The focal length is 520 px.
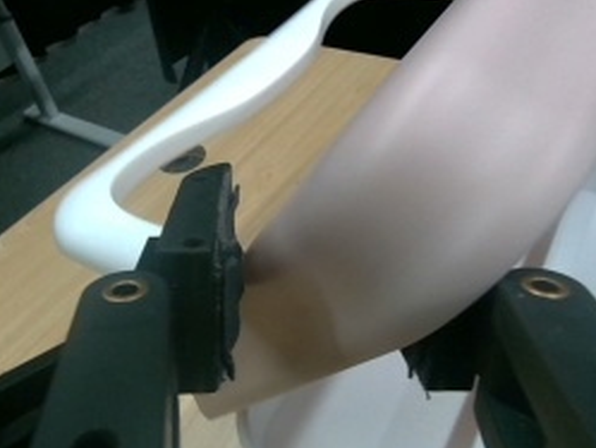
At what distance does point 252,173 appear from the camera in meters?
0.49

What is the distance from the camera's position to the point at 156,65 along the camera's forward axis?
2.04 meters

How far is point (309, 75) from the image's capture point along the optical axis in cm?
59.9

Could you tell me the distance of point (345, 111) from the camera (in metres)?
0.54

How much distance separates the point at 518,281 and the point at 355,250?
0.03 meters

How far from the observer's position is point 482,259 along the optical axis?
7.8cm

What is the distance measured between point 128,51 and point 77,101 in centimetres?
38.8

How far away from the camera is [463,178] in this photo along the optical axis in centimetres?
7.6

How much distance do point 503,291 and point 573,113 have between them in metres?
0.03

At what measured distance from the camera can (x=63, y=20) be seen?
86.83 inches

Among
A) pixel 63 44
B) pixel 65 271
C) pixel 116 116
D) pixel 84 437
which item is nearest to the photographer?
pixel 84 437

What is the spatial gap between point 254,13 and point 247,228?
1.14 m

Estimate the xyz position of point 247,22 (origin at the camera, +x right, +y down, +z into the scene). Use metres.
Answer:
(-0.144, -0.572, 1.465)

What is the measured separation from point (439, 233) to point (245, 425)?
0.13m

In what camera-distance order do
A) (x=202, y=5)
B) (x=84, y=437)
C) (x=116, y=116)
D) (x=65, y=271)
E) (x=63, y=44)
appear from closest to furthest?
(x=84, y=437)
(x=65, y=271)
(x=202, y=5)
(x=116, y=116)
(x=63, y=44)

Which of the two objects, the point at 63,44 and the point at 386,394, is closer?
the point at 386,394

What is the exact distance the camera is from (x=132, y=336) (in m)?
0.07

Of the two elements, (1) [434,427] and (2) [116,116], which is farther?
(2) [116,116]

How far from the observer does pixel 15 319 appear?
393mm

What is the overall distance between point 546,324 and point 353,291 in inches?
1.11

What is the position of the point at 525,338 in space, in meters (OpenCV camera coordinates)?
(0.029, 0.015, 0.069)

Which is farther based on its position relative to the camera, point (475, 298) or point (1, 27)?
point (1, 27)

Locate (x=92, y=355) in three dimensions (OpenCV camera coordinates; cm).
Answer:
(-2.5, 1.6, 6.2)
